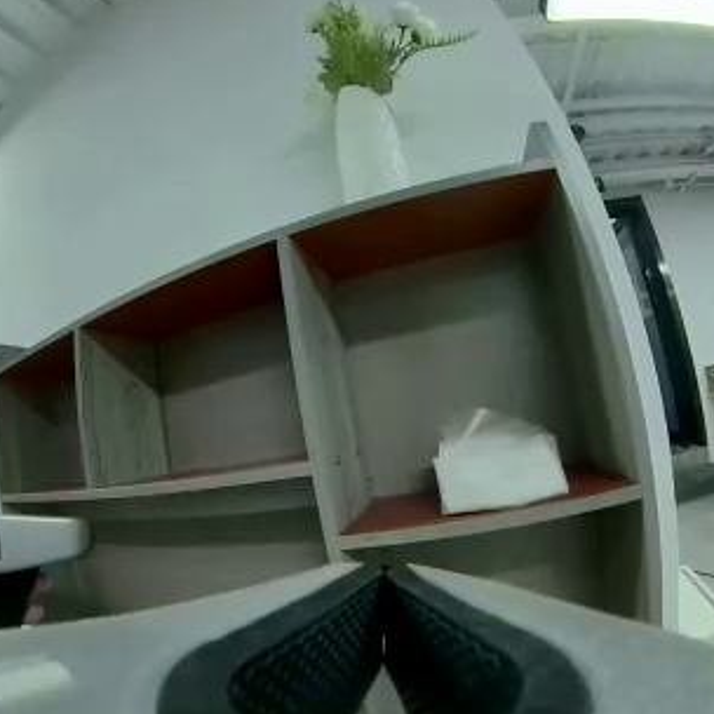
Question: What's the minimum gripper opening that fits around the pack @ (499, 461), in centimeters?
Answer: About 10.2 cm across.

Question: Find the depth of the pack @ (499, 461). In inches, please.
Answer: About 10.6 in.

